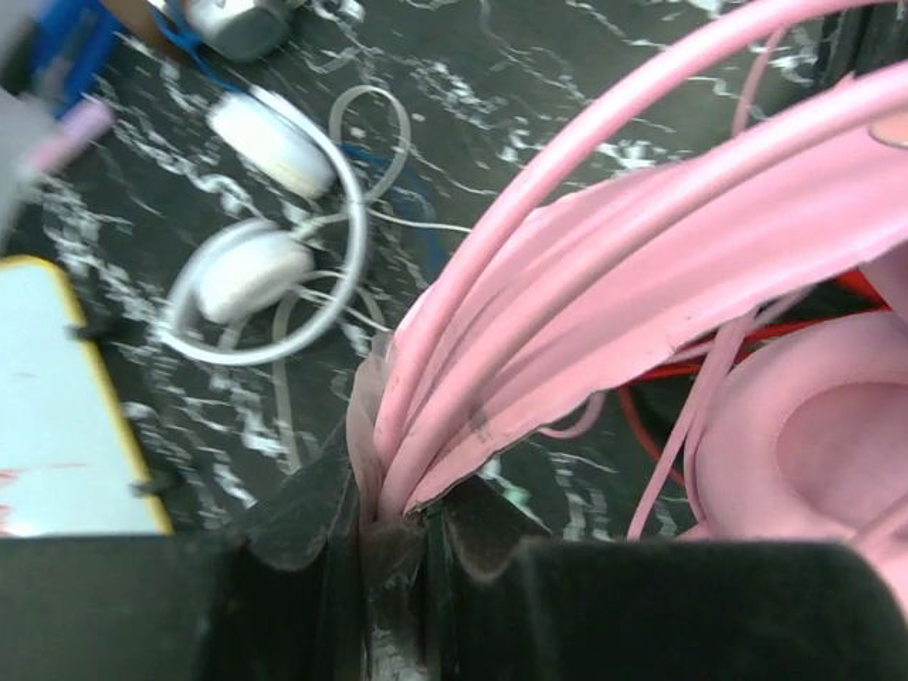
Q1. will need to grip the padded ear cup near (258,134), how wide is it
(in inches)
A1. 1.4 inches

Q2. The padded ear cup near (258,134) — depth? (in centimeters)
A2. 40.5 centimeters

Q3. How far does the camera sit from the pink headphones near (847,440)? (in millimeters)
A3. 190 millimeters

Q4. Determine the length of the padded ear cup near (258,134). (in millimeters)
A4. 92 millimeters

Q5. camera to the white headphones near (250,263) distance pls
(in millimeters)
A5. 424 millimeters

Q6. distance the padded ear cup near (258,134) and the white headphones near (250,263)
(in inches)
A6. 3.4 inches

